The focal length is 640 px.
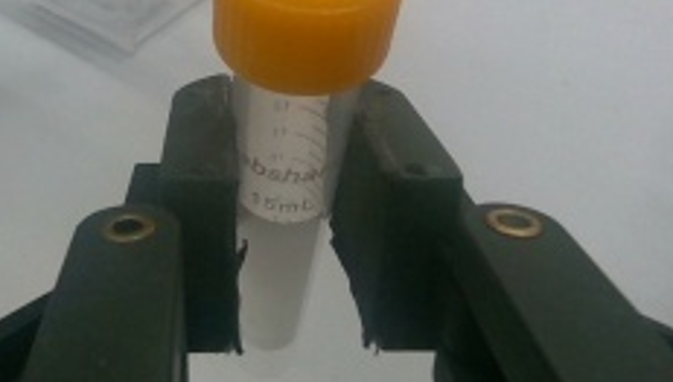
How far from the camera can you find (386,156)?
3.02 inches

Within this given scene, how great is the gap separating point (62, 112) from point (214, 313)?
221 millimetres

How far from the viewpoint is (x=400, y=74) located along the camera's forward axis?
0.306 m

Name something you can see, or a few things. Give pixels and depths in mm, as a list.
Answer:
- orange cap [292, 65]: 60 mm

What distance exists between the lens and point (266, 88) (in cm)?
6.4

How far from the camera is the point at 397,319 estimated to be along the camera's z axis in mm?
85

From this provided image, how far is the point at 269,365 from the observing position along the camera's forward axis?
0.204 meters

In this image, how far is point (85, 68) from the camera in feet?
0.940

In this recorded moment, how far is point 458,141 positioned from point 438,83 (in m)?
0.038

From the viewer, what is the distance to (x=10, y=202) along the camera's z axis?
0.232 meters

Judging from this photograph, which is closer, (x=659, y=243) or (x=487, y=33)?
(x=659, y=243)

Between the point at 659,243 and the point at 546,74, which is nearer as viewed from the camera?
the point at 659,243

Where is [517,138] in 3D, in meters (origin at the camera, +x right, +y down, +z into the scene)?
(0.076, -0.023, 0.285)

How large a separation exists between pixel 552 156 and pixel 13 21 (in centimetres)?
26.8

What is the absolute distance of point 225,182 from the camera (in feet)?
0.226

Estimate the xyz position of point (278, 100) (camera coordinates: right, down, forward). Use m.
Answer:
(-0.006, -0.010, 0.067)

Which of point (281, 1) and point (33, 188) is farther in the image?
point (33, 188)

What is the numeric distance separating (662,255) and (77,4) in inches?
11.26
